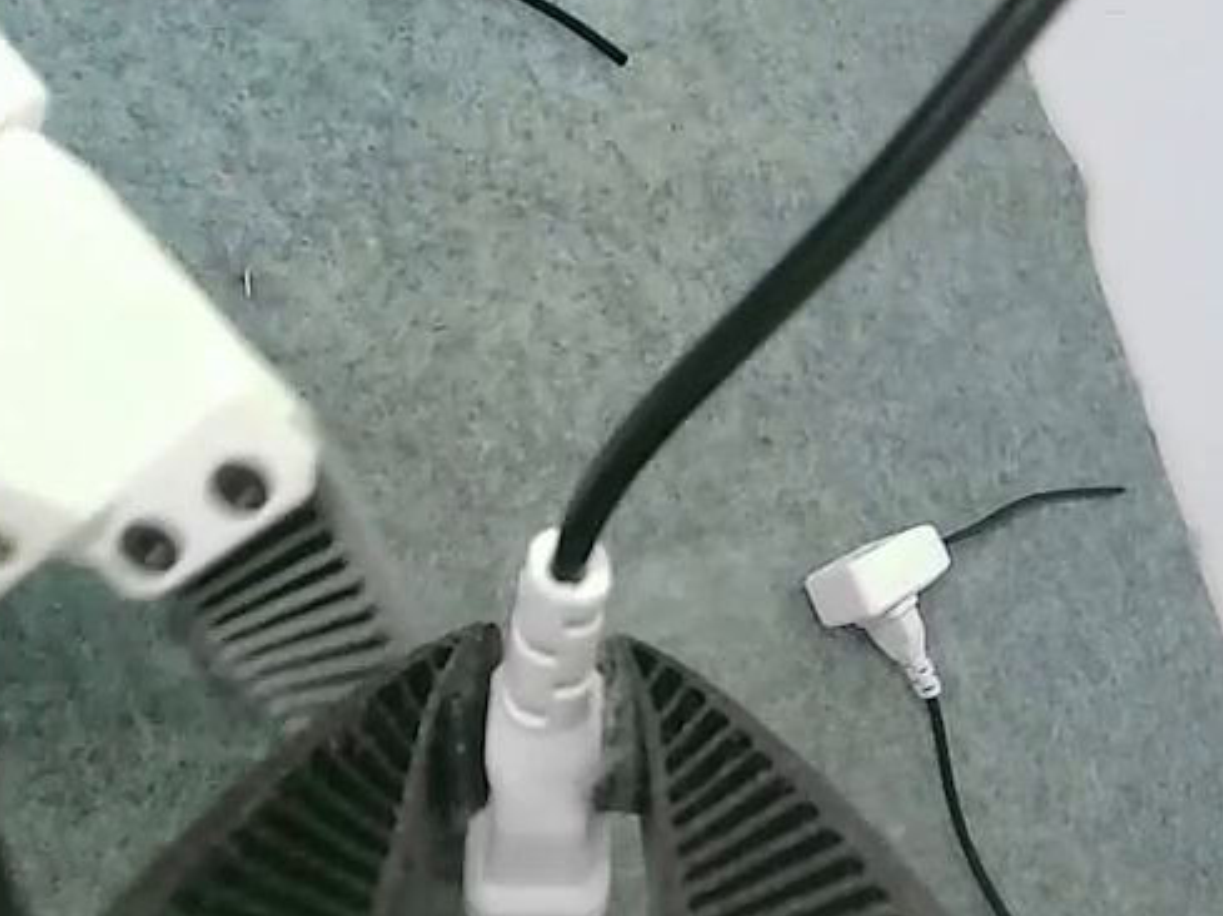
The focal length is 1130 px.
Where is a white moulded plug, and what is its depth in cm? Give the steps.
Position in the image: (538, 844)
Edges: (486, 729), (603, 729)
Apparent size = 603 − 486 = 117 px
Actual size ≈ 1.1 cm
Distance = focal length × actual size / apparent size = 1130 × 1.1 / 117 = 10.6 cm
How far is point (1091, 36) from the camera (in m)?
0.532
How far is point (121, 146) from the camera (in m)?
0.351
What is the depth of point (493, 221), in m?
0.401
